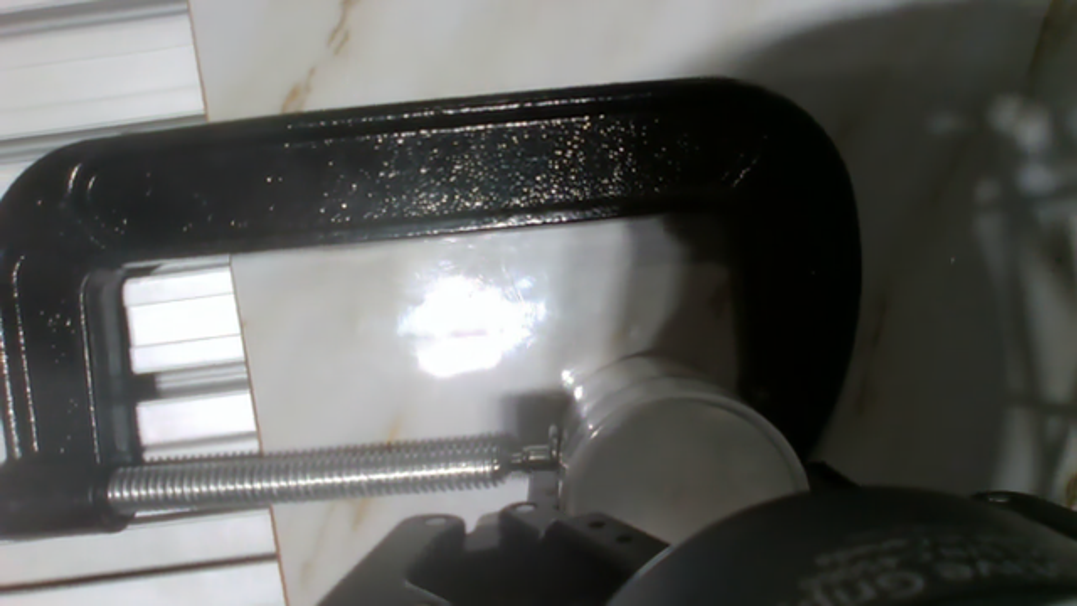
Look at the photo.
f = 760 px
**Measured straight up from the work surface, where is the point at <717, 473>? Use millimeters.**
Roughly 74mm.

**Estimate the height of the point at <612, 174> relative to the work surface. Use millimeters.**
Roughly 16mm.

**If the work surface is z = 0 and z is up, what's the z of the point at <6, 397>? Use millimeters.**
Roughly 20mm.

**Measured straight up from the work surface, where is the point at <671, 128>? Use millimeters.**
Roughly 16mm.

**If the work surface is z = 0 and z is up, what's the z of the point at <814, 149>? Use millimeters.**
Roughly 17mm.

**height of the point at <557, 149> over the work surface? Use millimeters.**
Roughly 16mm.

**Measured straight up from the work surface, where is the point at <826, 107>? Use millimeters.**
Roughly 0mm.

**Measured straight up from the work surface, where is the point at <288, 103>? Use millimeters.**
Roughly 0mm.

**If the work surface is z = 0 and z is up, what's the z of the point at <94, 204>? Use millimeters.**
Roughly 16mm.

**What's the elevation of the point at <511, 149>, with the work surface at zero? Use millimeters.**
Roughly 16mm.

